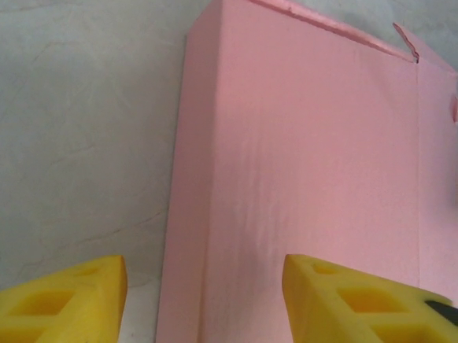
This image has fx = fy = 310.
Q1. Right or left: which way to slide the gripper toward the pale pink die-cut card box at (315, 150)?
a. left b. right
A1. b.

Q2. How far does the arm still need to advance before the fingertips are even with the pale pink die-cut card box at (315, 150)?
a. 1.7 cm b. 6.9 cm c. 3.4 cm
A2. c.

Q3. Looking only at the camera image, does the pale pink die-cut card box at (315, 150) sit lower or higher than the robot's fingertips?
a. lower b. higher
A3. b.

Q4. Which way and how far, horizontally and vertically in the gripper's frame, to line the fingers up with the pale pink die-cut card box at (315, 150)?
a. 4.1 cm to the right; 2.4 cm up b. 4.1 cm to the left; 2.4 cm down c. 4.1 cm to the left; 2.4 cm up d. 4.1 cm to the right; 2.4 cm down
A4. a.

